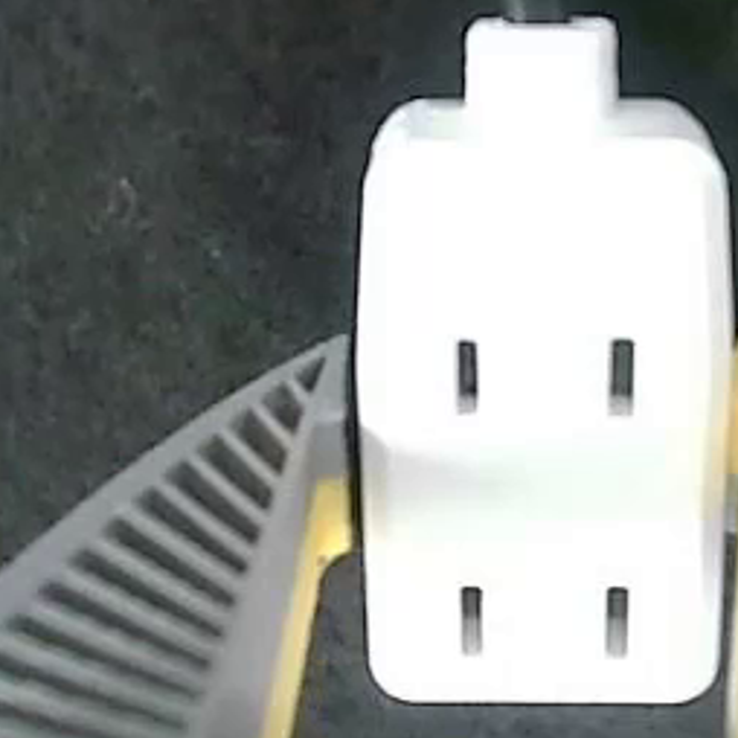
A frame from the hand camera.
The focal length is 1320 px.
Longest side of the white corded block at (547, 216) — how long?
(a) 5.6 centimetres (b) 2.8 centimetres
a
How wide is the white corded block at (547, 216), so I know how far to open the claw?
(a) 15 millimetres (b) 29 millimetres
b
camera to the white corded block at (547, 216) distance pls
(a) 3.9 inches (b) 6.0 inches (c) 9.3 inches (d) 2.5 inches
a
